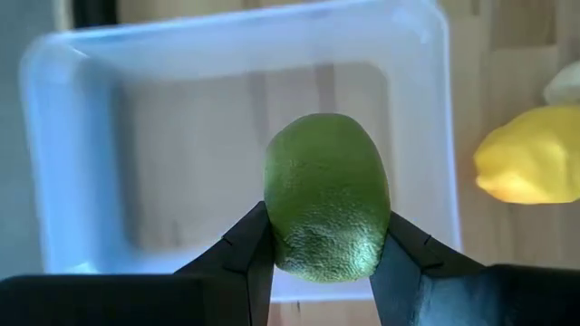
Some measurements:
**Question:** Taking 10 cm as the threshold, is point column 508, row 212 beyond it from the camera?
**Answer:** yes

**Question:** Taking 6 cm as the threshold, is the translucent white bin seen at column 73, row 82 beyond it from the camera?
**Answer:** yes

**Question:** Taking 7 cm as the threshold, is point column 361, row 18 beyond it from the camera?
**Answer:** yes

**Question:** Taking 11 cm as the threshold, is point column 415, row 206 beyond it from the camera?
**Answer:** yes

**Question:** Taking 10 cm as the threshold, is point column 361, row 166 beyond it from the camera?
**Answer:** no

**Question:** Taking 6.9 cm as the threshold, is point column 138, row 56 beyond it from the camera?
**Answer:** yes

